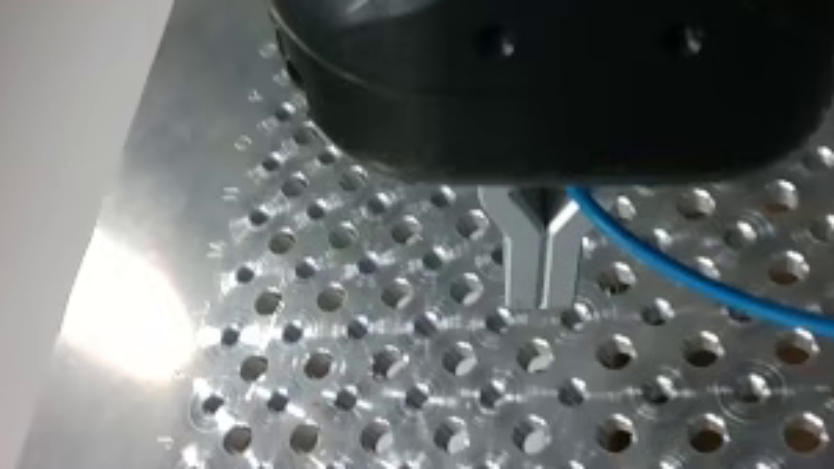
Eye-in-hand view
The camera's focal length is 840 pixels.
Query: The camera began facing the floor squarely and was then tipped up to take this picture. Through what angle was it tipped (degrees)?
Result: 37
